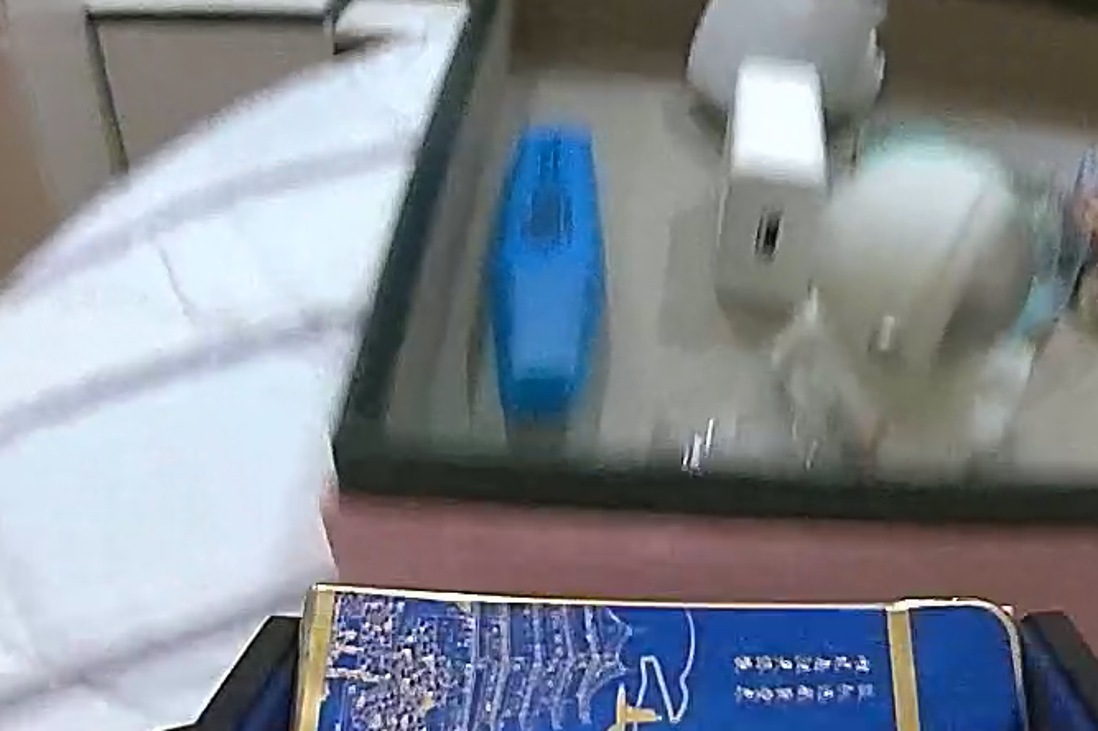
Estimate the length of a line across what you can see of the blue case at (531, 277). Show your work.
Real size ≈ 2.8 cm
Opposite edges: (484, 277), (604, 277)
Size in the image = 604 - 484 = 120 px
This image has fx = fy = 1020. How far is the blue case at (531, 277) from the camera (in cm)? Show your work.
Depth = focal length * real size / size in the image = 1020 * 2.8 / 120 = 23.8 cm
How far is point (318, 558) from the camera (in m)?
0.191
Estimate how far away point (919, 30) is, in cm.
33.3
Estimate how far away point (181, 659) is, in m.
0.169
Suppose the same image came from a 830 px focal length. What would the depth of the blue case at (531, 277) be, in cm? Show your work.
Depth = focal length * real size / size in the image = 830 * 2.8 / 120 = 19.4 cm
